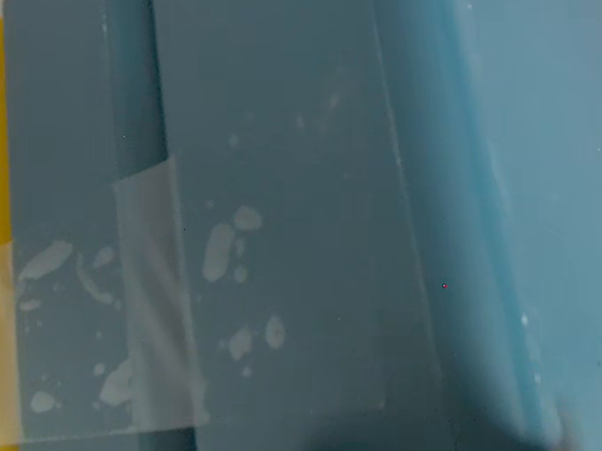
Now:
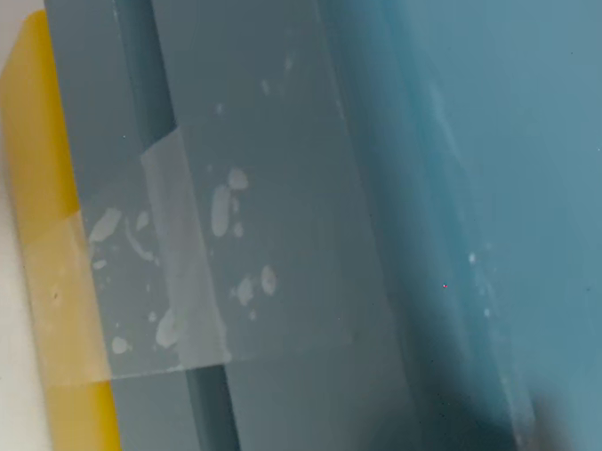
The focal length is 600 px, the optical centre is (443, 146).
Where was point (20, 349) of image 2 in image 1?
out of view
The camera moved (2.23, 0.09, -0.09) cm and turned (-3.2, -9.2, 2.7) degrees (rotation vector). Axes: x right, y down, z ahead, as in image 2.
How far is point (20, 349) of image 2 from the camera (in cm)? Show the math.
In image 1: out of view, so can't triangulate
Depth ~ 23.3 cm
